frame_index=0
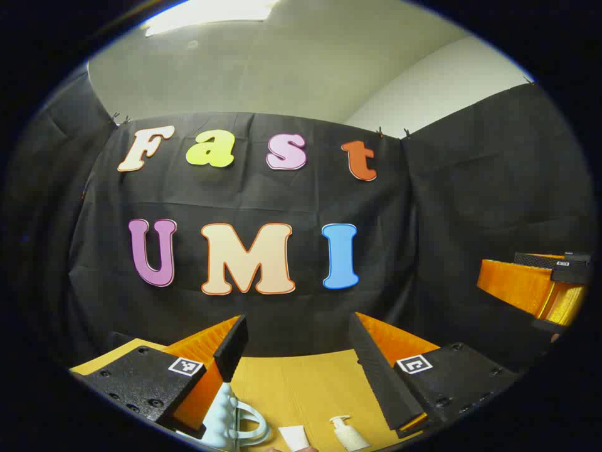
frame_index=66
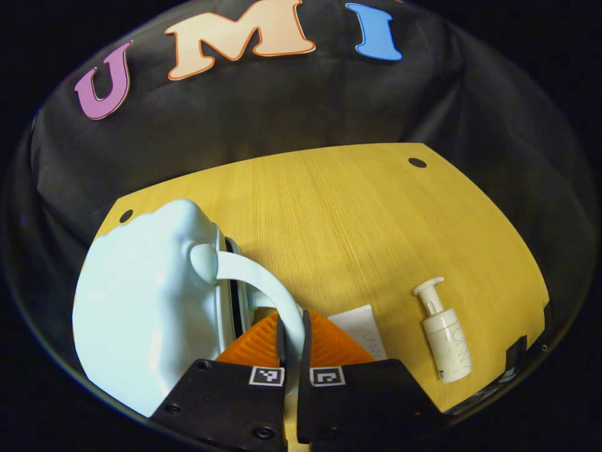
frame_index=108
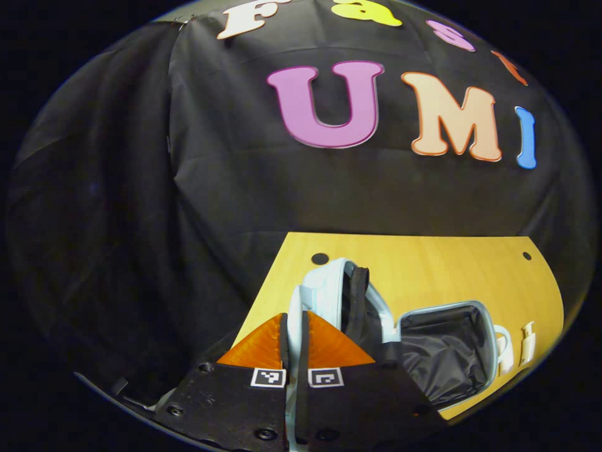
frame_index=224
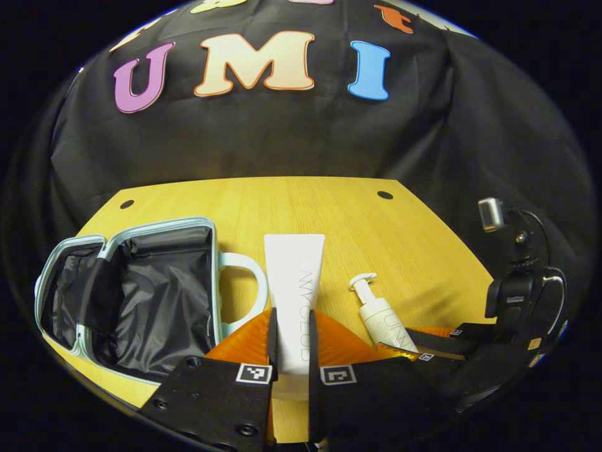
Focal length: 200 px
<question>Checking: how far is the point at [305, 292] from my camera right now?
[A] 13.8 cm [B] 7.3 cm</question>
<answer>[A] 13.8 cm</answer>
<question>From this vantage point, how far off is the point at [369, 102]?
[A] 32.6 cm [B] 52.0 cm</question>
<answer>[B] 52.0 cm</answer>
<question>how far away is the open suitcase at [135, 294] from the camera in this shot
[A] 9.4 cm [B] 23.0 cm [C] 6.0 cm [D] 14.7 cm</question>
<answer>[B] 23.0 cm</answer>
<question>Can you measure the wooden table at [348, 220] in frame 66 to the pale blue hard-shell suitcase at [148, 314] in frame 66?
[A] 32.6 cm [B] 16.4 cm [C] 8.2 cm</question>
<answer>[A] 32.6 cm</answer>
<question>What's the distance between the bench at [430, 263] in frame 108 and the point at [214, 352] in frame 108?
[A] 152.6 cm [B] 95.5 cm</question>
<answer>[B] 95.5 cm</answer>
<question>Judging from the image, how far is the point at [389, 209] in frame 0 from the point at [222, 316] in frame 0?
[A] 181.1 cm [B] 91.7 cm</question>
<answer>[B] 91.7 cm</answer>
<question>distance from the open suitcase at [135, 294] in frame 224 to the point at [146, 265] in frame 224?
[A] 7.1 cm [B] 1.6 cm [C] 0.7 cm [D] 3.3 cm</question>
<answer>[A] 7.1 cm</answer>
